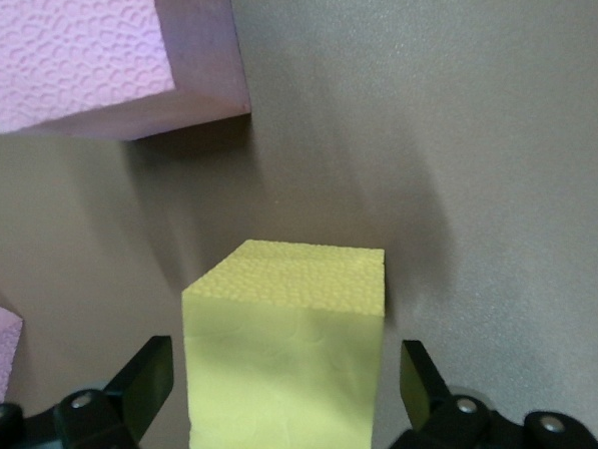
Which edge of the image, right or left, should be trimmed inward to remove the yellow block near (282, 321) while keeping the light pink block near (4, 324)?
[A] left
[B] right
[B]
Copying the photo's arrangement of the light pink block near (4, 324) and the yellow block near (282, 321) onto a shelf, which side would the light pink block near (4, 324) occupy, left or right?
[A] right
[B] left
[B]
